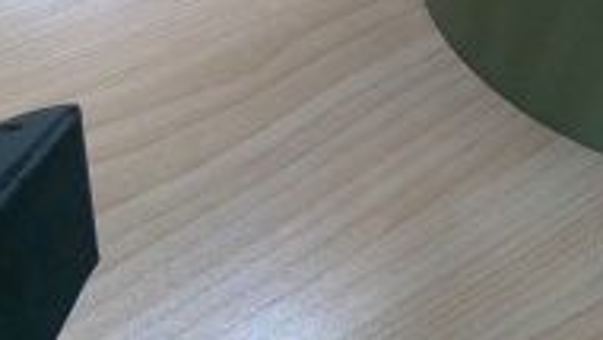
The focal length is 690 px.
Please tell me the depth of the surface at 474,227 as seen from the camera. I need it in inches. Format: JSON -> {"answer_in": 7.1}
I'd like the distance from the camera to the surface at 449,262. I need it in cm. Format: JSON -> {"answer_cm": 17.3}
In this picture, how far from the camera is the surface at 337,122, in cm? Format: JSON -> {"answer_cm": 19.9}
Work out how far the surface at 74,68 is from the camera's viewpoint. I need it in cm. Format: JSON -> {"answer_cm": 20.5}
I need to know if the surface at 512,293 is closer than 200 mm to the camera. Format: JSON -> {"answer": true}
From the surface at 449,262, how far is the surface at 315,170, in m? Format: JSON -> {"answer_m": 0.043}
